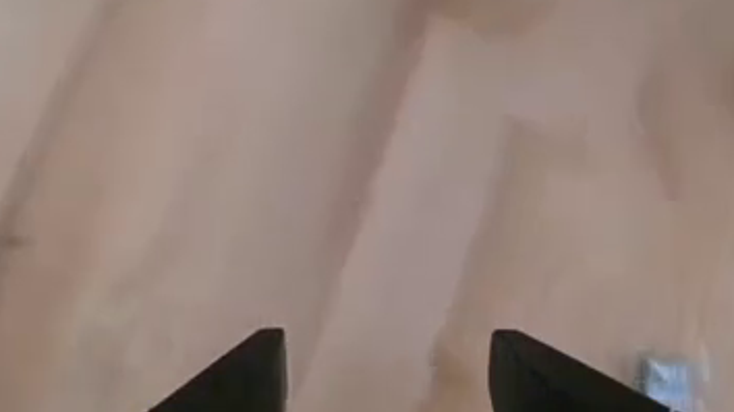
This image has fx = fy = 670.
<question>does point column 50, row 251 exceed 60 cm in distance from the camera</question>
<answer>No.</answer>
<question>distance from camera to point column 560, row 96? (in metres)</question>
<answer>Maybe 0.279 m.</answer>
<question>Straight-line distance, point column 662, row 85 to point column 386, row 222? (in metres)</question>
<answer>roughly 0.126 m</answer>
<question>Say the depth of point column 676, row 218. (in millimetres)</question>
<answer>Depth: 267 mm.</answer>
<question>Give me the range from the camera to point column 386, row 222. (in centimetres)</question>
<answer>Roughly 26.4 cm.</answer>
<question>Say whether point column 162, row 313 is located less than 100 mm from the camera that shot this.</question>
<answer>No.</answer>
